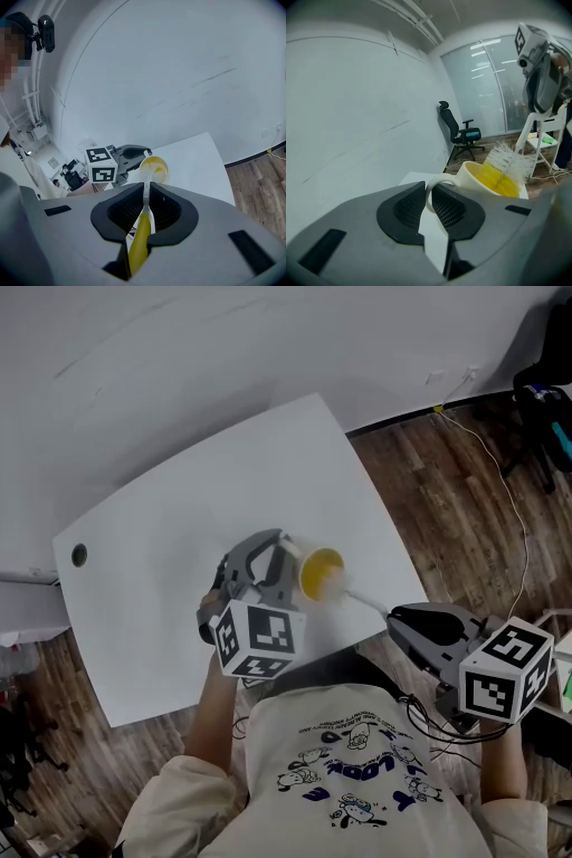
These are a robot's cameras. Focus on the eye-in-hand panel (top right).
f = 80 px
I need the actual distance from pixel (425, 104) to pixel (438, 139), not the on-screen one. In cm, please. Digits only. 61
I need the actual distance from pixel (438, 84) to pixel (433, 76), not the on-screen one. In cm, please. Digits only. 27
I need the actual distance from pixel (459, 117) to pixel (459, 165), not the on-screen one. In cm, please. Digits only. 124
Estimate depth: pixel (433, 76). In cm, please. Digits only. 167
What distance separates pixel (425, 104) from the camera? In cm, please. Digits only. 124
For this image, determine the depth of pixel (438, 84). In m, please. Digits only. 1.88
